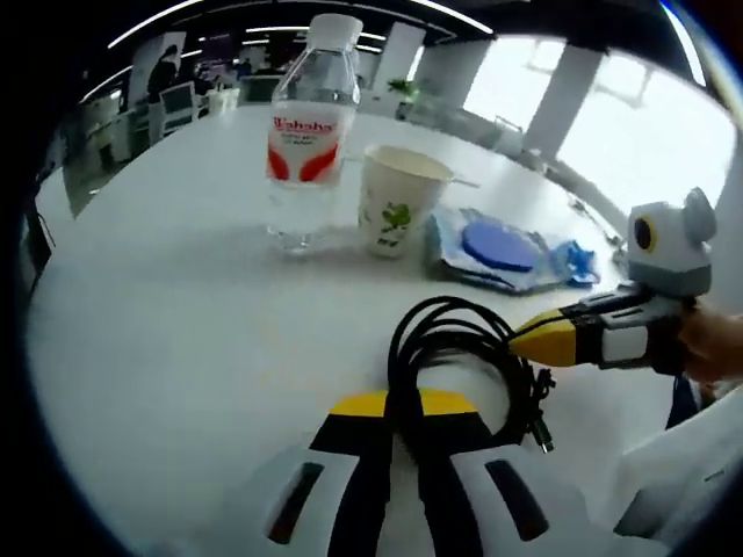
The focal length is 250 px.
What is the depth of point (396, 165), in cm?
19.5
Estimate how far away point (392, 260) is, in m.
0.211
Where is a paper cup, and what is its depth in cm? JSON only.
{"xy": [403, 182], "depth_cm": 15.6}
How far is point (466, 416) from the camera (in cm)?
7.7
